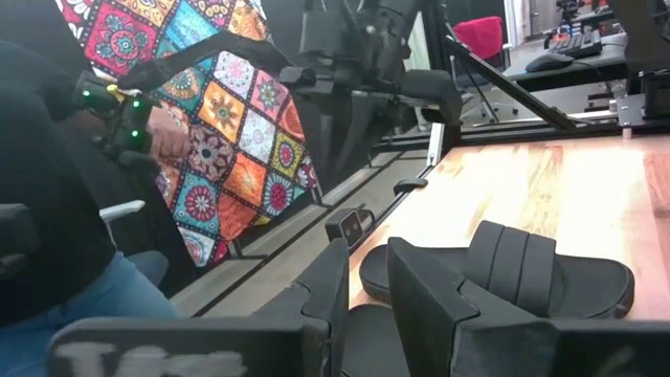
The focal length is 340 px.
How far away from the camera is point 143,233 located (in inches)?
75.19

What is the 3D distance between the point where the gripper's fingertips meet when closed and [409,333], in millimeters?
31

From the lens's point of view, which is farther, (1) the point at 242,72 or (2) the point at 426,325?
(1) the point at 242,72

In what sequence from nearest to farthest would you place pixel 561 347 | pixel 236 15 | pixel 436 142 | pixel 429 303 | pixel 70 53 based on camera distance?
pixel 561 347, pixel 429 303, pixel 436 142, pixel 70 53, pixel 236 15

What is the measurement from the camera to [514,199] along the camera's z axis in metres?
0.493

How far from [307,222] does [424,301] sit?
2782 millimetres

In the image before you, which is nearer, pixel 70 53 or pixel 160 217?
pixel 70 53

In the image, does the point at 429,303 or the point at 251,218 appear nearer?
the point at 429,303

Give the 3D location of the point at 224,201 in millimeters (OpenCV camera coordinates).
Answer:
(-756, 71, 2299)

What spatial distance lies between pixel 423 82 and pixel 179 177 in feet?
6.644

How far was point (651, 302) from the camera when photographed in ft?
0.920

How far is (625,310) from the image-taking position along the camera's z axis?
0.263m

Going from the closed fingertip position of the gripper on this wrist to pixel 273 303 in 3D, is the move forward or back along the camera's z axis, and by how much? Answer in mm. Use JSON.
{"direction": "back", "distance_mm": 45}

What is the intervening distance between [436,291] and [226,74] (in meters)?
2.503

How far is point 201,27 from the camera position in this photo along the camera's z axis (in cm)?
212.6

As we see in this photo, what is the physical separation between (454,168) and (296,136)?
2318 mm

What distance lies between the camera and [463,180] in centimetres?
60.1

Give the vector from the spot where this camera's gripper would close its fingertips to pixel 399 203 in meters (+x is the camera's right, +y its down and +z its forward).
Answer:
(0.097, 0.003, 0.473)

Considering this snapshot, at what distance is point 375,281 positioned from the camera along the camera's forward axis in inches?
14.10

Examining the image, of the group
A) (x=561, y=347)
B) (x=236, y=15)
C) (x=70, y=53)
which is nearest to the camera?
(x=561, y=347)

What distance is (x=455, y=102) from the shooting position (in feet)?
1.052

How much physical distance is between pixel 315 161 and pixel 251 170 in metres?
0.695

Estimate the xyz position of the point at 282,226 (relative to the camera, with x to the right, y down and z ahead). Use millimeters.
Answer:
(-434, 285, 2725)

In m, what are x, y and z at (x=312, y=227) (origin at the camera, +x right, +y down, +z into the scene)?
(-0.187, 0.288, 2.670)

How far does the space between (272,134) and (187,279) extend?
120.2 centimetres

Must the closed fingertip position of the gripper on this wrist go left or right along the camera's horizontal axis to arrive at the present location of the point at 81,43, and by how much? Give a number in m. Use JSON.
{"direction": "left", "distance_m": 1.249}

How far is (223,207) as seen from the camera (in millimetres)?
2293
